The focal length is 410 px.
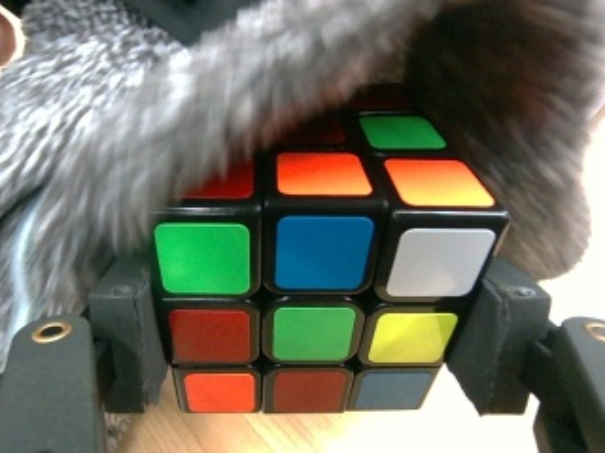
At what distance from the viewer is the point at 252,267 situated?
7.4 centimetres

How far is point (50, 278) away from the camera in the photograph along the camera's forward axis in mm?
98

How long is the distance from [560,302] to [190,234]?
0.849ft

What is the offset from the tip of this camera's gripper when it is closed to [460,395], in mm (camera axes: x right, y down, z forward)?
(75, 73, 87)

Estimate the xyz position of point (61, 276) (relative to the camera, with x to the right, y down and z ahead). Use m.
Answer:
(-0.061, 0.013, 0.098)

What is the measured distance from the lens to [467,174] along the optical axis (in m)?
0.080

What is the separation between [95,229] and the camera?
0.082 m

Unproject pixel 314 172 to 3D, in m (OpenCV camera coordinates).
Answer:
(0.002, -0.010, 0.076)

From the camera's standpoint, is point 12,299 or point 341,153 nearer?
point 341,153

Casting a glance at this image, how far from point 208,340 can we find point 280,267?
0.92 inches

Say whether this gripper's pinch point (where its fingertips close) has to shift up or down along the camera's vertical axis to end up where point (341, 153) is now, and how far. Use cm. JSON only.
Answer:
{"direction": "up", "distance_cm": 2.1}

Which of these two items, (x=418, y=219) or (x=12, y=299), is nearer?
(x=418, y=219)

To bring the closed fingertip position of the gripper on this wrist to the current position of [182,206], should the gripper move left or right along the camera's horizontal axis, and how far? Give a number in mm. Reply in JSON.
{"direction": "left", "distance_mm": 19}

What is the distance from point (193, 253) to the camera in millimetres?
71

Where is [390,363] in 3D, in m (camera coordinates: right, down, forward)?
(0.019, 0.029, 0.090)

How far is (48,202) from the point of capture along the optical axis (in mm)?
95

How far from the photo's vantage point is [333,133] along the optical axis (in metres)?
0.088

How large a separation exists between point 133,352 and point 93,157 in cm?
4.5

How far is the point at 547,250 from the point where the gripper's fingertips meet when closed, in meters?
0.074

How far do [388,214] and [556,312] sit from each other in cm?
23.1

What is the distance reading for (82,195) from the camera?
9.0 centimetres

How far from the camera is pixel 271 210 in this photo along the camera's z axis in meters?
0.068

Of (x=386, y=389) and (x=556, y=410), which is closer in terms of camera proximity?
(x=556, y=410)

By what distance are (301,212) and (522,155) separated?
7.0 centimetres

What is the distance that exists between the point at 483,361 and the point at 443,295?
0.55 inches
